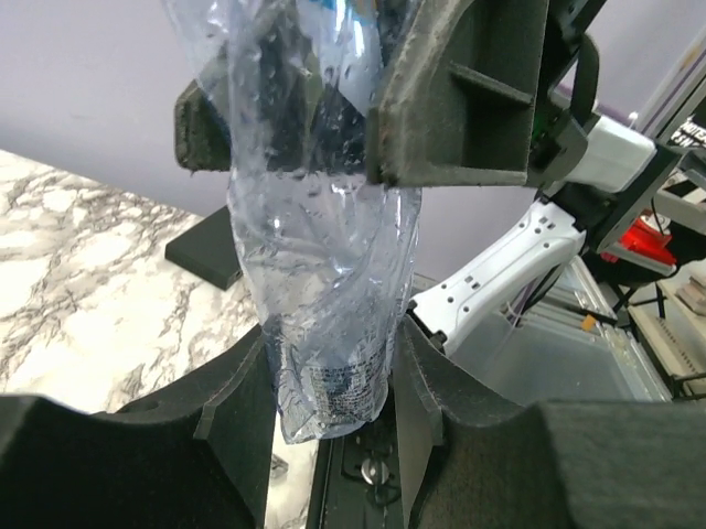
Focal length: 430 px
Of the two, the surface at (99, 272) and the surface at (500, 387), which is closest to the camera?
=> The closer one is the surface at (99, 272).
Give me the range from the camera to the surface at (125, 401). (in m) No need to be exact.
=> The camera is 0.43 meters from the surface at (125, 401).
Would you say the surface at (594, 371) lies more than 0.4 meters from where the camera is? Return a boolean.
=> True
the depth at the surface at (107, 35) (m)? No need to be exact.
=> Estimated at 0.58 meters.
